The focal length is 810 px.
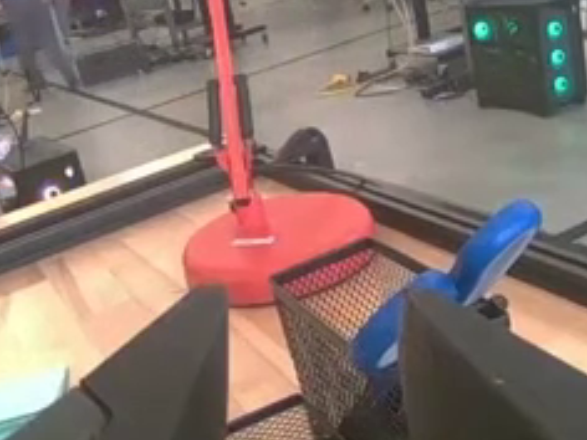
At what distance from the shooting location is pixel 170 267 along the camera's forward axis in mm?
662

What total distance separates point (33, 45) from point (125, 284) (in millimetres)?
4123

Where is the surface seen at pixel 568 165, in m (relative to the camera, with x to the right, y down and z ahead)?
(0.950, -0.193, 2.866)

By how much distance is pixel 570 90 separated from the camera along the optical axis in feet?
11.353

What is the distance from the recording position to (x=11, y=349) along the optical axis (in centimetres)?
58.0

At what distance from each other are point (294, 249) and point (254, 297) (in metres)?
0.044

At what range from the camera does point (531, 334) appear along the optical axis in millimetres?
460

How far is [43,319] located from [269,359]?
21.7 cm

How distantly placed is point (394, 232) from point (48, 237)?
1.094 feet

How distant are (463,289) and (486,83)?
11.696 ft

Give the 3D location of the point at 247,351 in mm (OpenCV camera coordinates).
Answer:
(-30, 83, 513)

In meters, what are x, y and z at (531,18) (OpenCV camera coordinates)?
(0.970, -0.830, 3.357)

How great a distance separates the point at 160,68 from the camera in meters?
4.678

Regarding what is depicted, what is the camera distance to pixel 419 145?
3.403 meters

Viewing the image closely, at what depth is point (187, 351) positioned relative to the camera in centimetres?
8.2

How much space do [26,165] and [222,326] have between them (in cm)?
261.6

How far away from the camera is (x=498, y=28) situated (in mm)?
3518

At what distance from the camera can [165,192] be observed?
80.2cm
